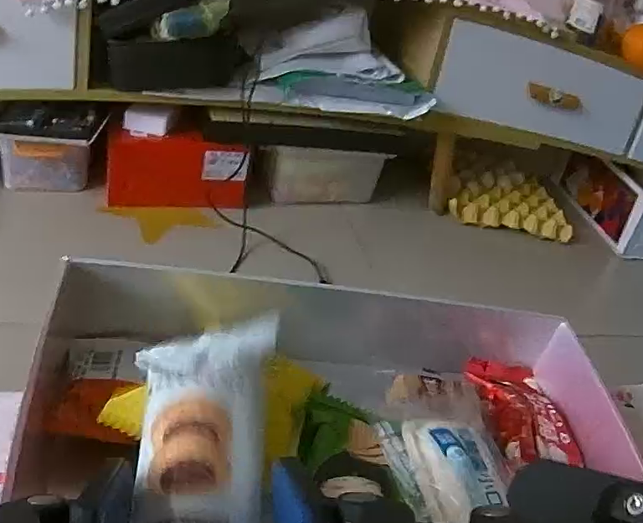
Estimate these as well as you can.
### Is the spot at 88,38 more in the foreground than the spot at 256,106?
Yes

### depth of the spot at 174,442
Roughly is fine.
About 162 millimetres

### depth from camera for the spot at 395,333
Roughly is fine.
About 293 millimetres

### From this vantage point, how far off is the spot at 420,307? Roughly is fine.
About 289 millimetres

